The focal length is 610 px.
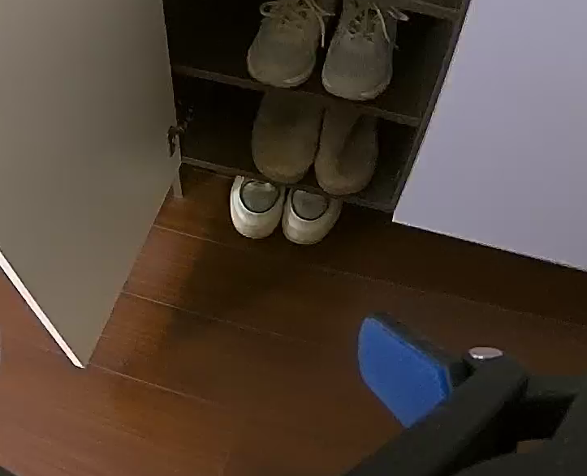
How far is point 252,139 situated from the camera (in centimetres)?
118.8

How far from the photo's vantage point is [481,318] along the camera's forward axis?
121.0 centimetres

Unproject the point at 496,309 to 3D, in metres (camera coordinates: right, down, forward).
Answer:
(0.427, 0.152, 1.222)

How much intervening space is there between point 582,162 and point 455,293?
420mm

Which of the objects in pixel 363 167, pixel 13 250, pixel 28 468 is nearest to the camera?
pixel 13 250

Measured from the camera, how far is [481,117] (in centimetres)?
88.1

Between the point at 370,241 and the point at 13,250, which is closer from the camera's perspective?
the point at 13,250

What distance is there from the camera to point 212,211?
124.7 cm

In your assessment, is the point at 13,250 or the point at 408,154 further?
the point at 408,154

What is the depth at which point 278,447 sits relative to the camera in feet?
3.272

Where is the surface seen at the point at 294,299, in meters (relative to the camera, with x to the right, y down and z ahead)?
(0.003, 0.117, 1.156)

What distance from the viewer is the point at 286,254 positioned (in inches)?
47.66

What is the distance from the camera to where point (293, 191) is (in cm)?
124.2

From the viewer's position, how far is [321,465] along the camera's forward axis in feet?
3.241

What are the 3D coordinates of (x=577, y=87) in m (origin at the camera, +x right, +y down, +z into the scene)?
(0.412, -0.200, 0.784)

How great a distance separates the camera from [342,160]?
1.161m

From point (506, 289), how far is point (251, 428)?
0.609 metres

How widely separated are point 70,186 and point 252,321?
0.503 metres

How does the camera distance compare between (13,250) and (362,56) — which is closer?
(13,250)

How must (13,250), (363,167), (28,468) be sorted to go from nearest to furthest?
(13,250), (28,468), (363,167)

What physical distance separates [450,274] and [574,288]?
1.002ft

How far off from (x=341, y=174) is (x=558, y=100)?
46.2 centimetres

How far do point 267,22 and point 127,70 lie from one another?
0.978ft
